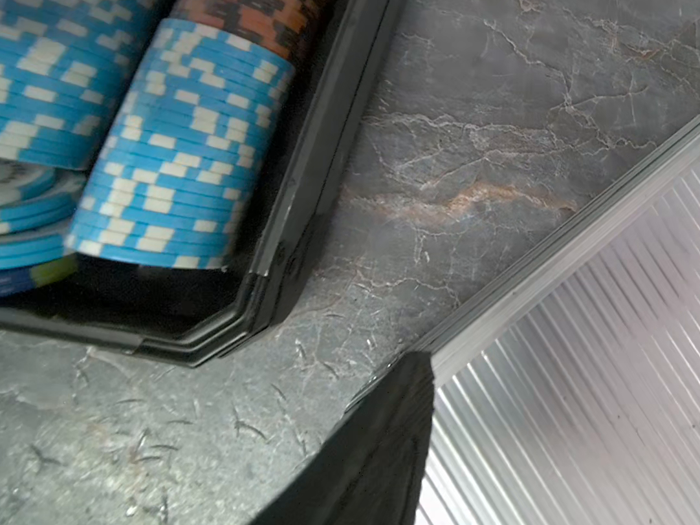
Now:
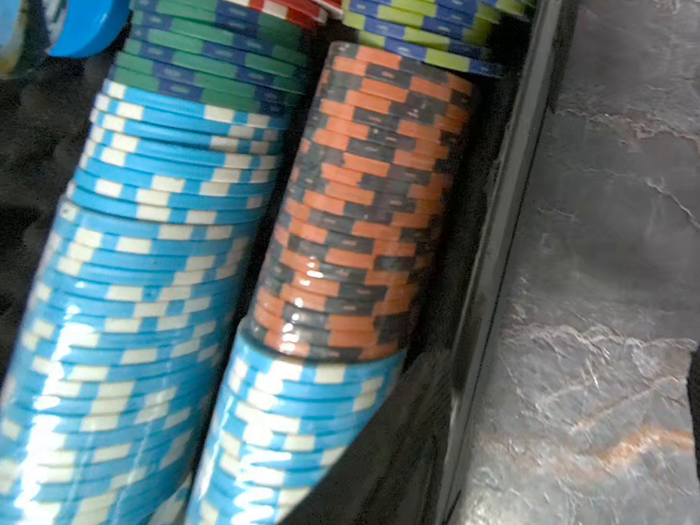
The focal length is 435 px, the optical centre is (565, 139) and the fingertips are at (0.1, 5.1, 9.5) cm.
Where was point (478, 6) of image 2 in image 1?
out of view
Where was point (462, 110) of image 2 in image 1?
out of view
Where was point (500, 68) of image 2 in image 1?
out of view
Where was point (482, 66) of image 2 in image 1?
out of view
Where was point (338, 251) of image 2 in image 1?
out of view
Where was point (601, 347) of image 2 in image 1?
[446, 129]
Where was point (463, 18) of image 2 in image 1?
out of view
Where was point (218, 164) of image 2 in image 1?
out of view
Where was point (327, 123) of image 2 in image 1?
out of view
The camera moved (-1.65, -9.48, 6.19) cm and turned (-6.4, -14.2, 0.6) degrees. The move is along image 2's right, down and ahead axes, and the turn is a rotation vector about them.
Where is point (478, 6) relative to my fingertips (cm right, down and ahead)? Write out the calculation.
Same point in image 1: out of view, so can't triangulate
Depth by eye ≈ 10.9 cm
Right of the camera ≈ -2.2 cm
Down from the camera ≈ -3.1 cm
From the fingertips = (right, down, depth) - fingertips = (-2.2, -3.1, 10.9) - (0.1, 5.1, 9.5) = (-2.3, -8.2, 1.4) cm
Between the fingers? no
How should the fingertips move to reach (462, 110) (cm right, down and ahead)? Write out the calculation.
Same point in image 1: out of view, so can't triangulate
Depth by eye ≈ 11.6 cm
Right of the camera = (x - centre x) * depth / focal length = (462 - 565) * 11.6 / 435 = -2.7 cm
Down from the camera = (y - centre y) * depth / focal length = (110 - 139) * 11.6 / 435 = -0.8 cm
From the fingertips = (right, down, depth) - fingertips = (-2.7, -0.8, 11.6) - (0.1, 5.1, 9.5) = (-2.8, -5.9, 2.1) cm
Between the fingers? no
